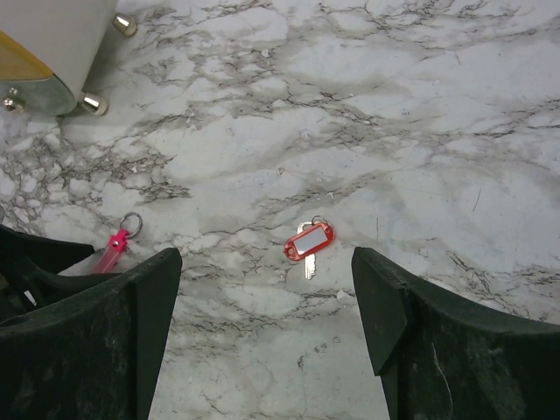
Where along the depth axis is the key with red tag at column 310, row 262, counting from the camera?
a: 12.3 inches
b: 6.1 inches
a: 12.3 inches
